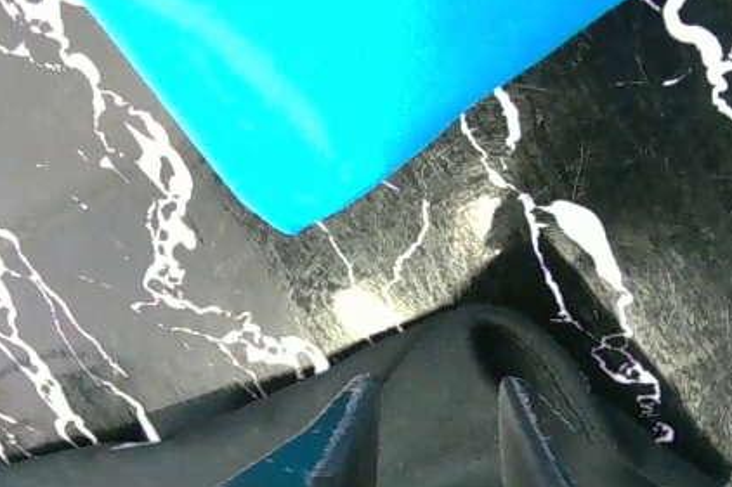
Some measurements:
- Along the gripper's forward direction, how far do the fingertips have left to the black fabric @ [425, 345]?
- Approx. 3.3 centimeters
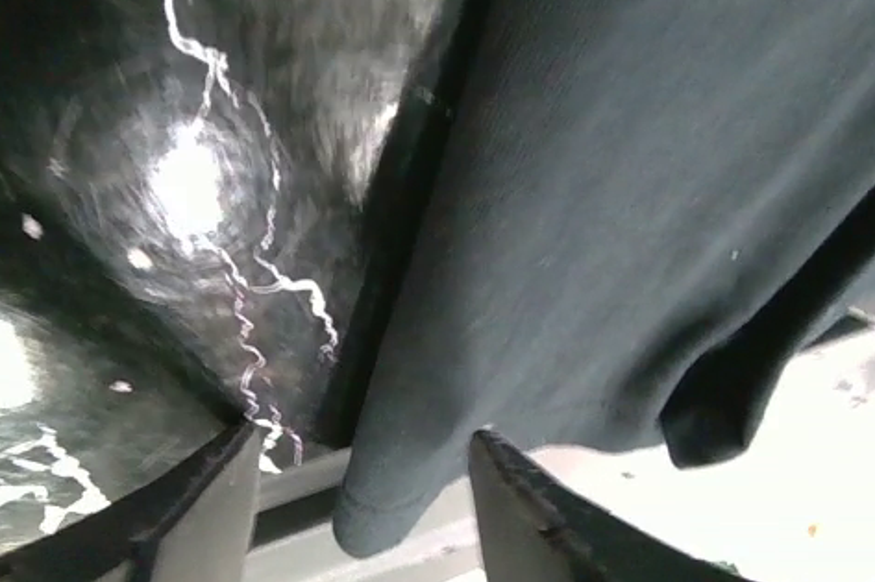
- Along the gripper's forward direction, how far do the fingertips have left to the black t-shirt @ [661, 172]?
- Approx. 2.5 centimeters
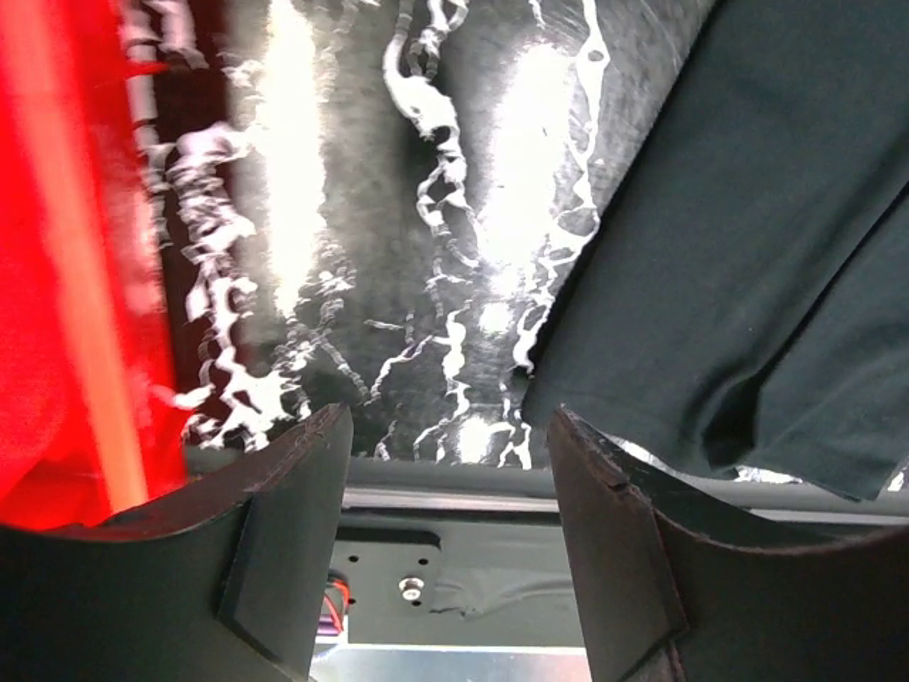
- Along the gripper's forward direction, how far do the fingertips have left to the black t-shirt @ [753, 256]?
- Approx. 10.6 centimeters
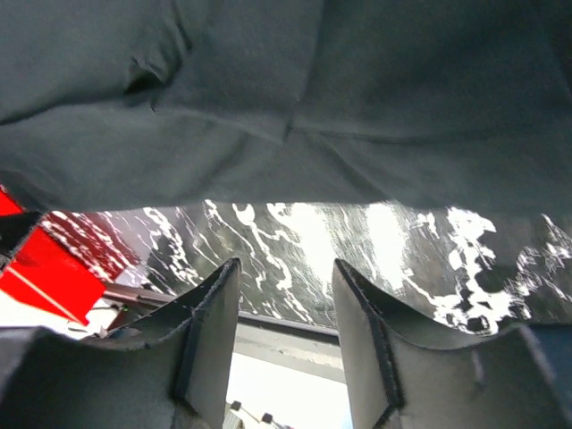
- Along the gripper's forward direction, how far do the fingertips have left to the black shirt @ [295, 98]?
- Approx. 8.0 centimeters
